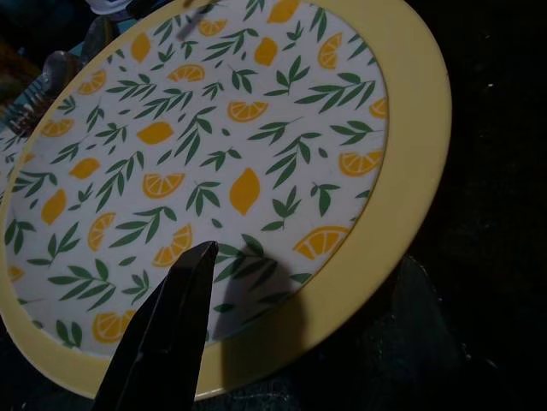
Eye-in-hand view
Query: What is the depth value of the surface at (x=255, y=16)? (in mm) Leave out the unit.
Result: 186
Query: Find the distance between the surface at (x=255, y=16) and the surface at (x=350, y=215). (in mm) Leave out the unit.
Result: 134
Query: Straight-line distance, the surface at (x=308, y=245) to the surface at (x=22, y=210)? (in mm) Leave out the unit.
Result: 157
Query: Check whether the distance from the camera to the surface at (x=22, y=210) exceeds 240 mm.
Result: no
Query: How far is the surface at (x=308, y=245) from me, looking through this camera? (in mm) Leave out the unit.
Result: 112
